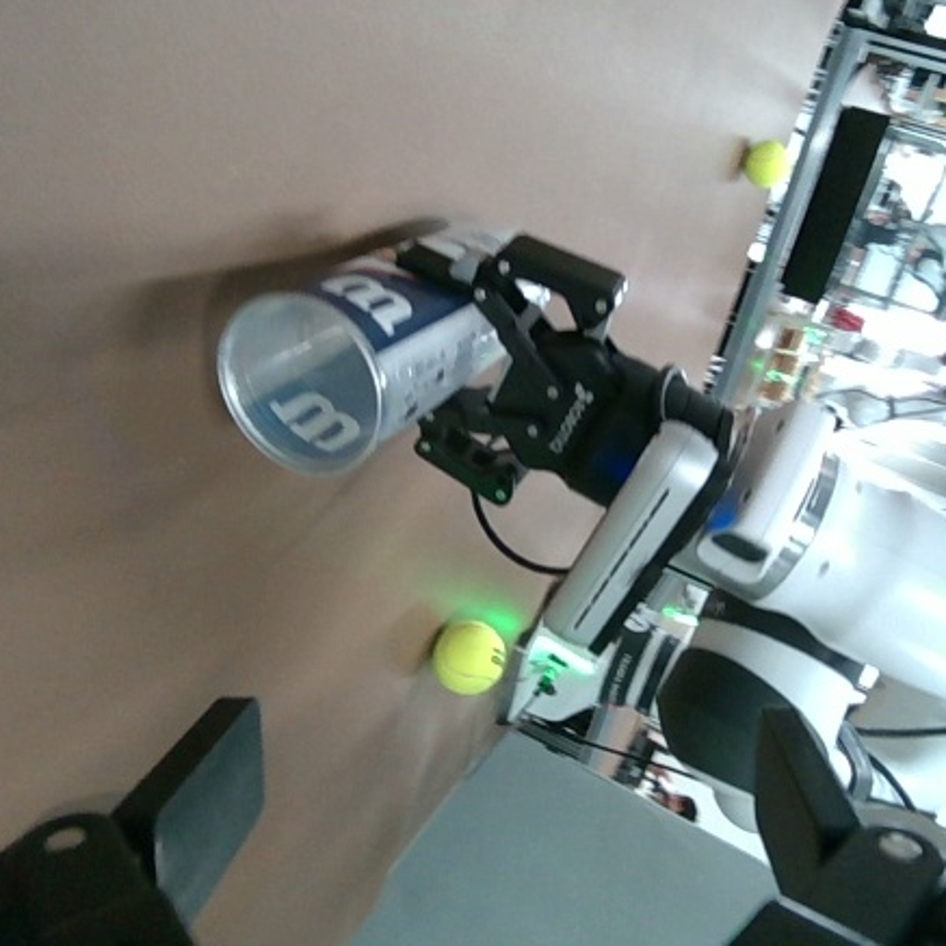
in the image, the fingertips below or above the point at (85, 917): above
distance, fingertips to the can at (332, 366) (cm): 21
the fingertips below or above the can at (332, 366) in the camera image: below
